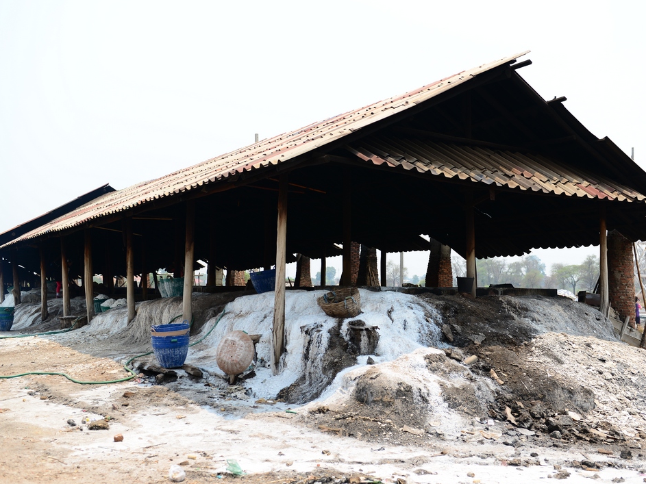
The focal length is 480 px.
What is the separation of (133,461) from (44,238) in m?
15.4

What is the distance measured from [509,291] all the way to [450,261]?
4344 mm

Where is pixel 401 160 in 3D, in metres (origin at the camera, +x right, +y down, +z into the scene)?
(1.24, -1.29, 7.57)

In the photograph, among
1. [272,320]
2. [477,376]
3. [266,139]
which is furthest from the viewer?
[266,139]

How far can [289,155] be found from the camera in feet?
21.7

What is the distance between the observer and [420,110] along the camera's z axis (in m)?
8.51

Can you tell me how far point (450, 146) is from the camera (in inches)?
365

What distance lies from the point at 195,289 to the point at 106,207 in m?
3.49

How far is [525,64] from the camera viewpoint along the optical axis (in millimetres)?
9135

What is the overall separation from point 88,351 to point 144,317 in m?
1.73

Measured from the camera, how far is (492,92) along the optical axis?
9735 mm

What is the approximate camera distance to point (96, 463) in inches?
171

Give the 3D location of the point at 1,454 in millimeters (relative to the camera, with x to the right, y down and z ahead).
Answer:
(-2909, 1937, 4520)

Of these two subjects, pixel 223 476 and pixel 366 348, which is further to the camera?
pixel 366 348

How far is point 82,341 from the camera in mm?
12970

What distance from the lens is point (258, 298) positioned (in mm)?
9710

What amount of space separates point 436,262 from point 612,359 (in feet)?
24.1

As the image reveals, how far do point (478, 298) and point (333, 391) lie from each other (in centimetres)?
393

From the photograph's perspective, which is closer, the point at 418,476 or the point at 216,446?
the point at 418,476

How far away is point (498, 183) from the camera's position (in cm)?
803

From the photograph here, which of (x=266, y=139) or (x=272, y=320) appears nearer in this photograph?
(x=272, y=320)

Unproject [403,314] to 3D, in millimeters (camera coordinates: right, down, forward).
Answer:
(1271, 1135, 7439)

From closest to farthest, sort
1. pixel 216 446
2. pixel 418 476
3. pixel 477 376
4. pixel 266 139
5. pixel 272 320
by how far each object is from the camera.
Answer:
pixel 418 476 → pixel 216 446 → pixel 477 376 → pixel 272 320 → pixel 266 139
